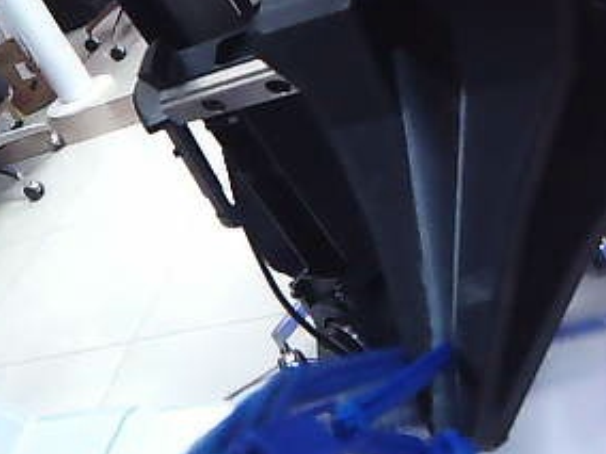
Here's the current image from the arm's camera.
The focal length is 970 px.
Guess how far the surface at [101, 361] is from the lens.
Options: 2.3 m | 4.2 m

2.3 m

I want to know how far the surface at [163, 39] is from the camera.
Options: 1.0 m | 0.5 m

0.5 m

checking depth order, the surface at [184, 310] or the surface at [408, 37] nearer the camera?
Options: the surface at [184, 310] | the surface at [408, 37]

the surface at [408, 37]

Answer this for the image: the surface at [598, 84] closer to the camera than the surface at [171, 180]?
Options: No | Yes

Yes

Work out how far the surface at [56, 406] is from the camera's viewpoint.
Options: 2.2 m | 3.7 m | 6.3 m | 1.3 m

2.2 m

